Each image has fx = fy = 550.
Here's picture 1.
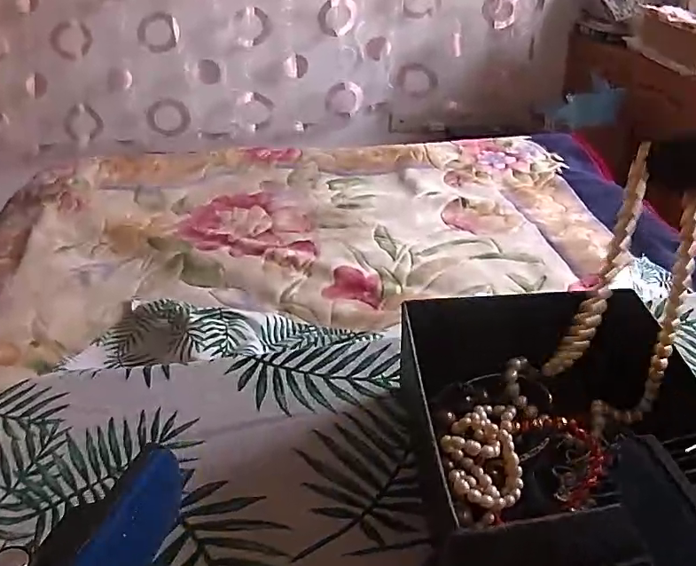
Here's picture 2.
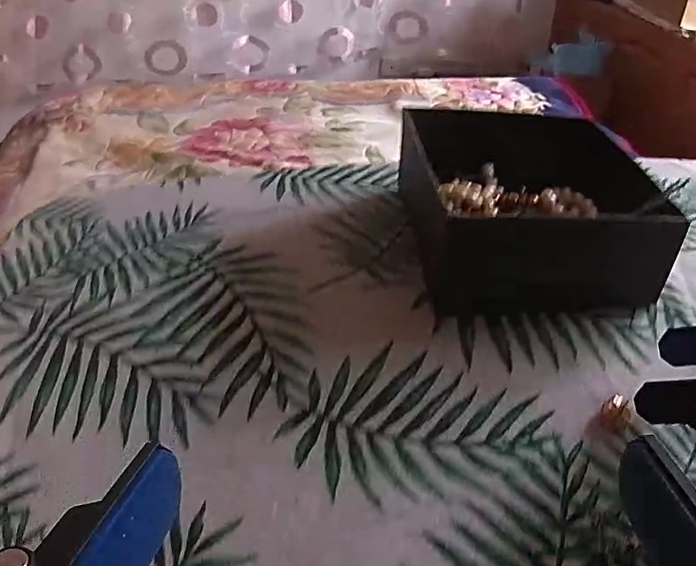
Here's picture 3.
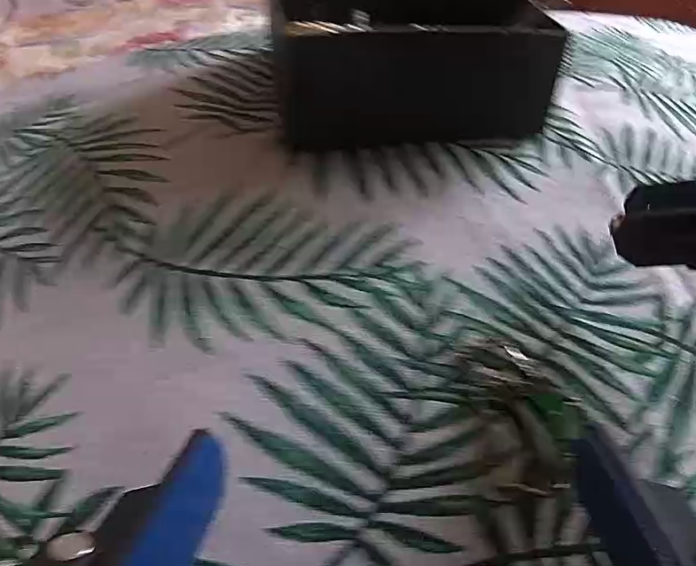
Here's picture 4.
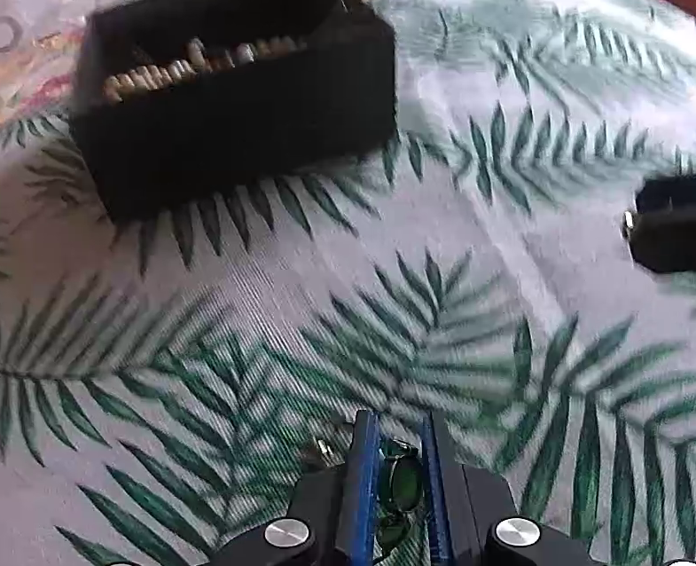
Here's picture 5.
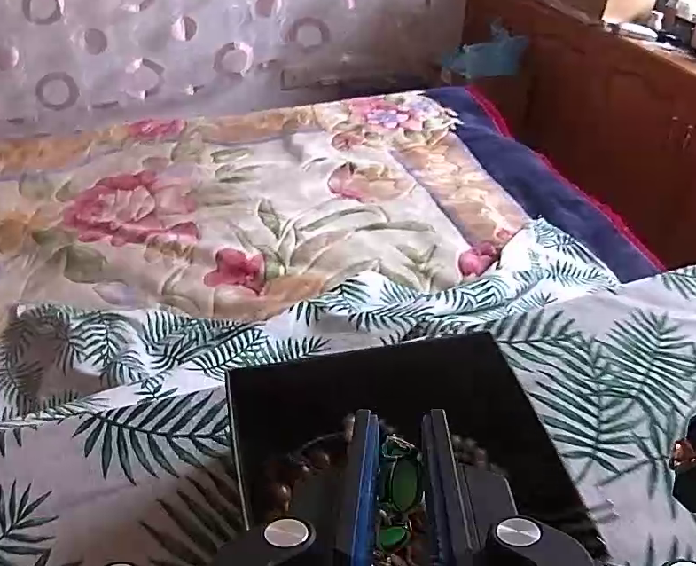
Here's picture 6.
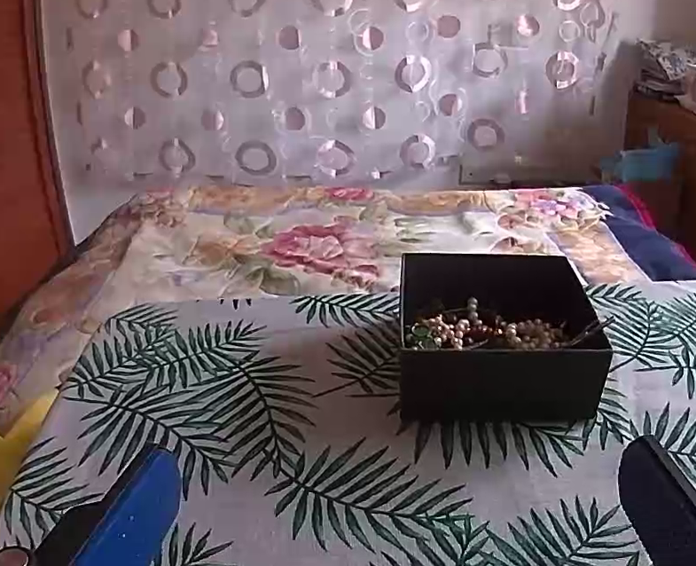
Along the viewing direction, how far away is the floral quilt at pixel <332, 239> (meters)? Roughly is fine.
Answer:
approximately 1.32 m
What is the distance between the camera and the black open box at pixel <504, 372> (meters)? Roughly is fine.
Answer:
approximately 0.31 m
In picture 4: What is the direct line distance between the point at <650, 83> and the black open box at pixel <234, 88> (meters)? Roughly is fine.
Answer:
approximately 0.24 m
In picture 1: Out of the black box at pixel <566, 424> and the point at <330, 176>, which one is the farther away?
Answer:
the point at <330, 176>
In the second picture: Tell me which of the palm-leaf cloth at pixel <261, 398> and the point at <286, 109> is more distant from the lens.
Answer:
the point at <286, 109>
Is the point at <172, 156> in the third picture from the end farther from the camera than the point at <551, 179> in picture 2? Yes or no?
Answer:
no
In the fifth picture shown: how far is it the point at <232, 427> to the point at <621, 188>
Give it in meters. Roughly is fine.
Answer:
approximately 1.62 m
